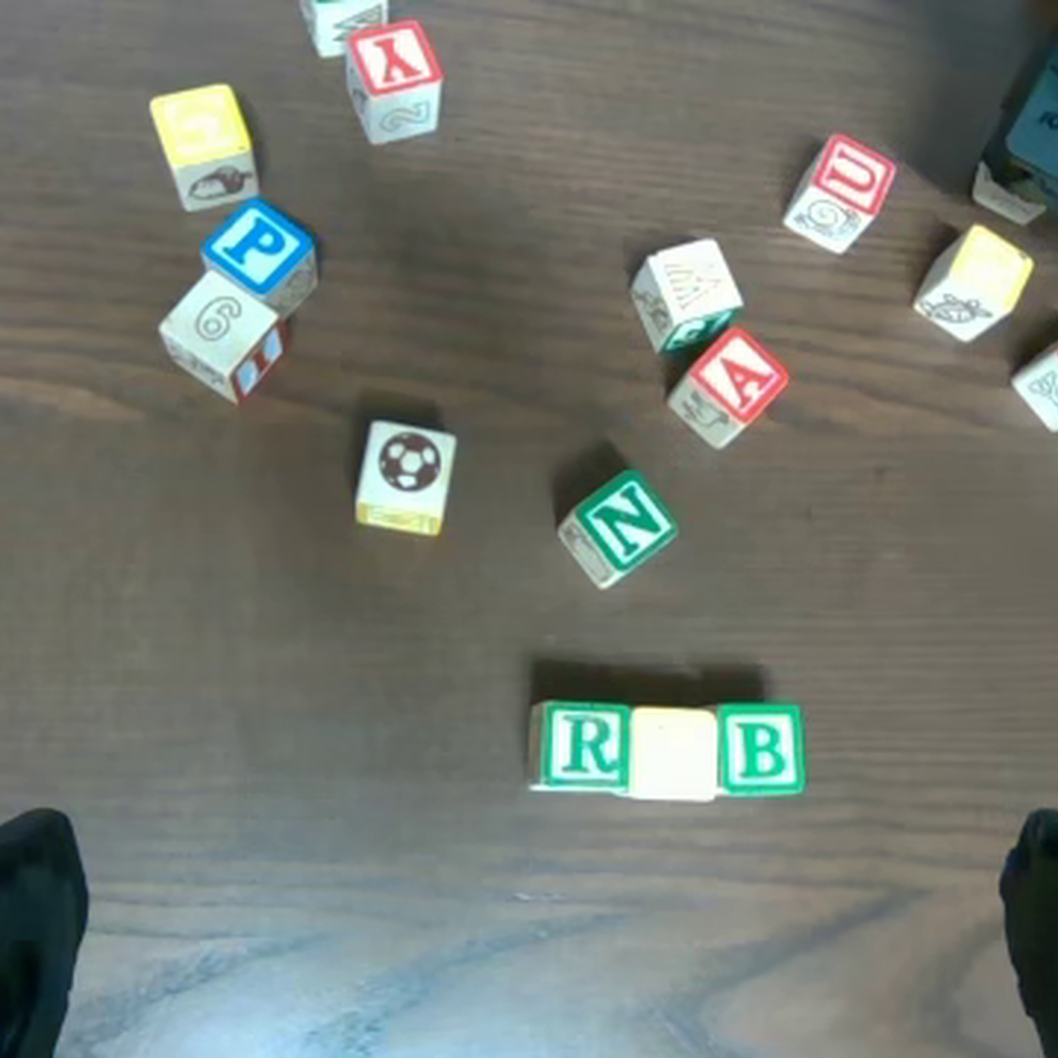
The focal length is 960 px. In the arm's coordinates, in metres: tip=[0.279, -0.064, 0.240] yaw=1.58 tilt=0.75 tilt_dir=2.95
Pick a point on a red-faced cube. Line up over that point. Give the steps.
Red-faced cube: pixel (844, 186)
Going straight down, the gripper lands at: (403, 818)
Gap right in the image ~ 0.166 m
Gap up in the image ~ 0.247 m
Image right, in the arm's axes = (cos(yaw), sin(yaw)) = (cos(1.58), sin(1.58)) = (-0.009, 1.000)
Image up, in the arm's axes = (-sin(yaw), cos(yaw)) = (-1.000, -0.009)
Move = gap right * image right + gap up * image up = 0.166 * (-0.009, 1.000) + 0.247 * (-1.000, -0.009) = (-0.248, 0.164) m
Target = tip + move = (0.279, -0.064) + (-0.248, 0.164) = (0.031, 0.100) m
Distance to move = sqrt((-0.248)**2 + 0.164**2) = 0.297 m
Already lined up (within 0.02 m)? 0.297 >= 0.02, so no
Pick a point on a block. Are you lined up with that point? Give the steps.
Block: pixel (198, 116)
Going straight down, the gripper lands at: (403, 818)
Gap right in the image ~ -0.087 m
Gap up in the image ~ 0.246 m
Image right, in the arm's axes = (cos(yaw), sin(yaw)) = (cos(1.58), sin(1.58)) = (-0.009, 1.000)
Image up, in the arm's axes = (-sin(yaw), cos(yaw)) = (-1.000, -0.009)
Move = gap right * image right + gap up * image up = -0.087 * (-0.009, 1.000) + 0.246 * (-1.000, -0.009) = (-0.245, -0.089) m
Target = tip + move = (0.279, -0.064) + (-0.245, -0.089) = (0.034, -0.153) m
Distance to move = sqrt((-0.245)**2 + (-0.089)**2) = 0.261 m
Lined up (within 0.02 m)? 0.261 >= 0.02, so no
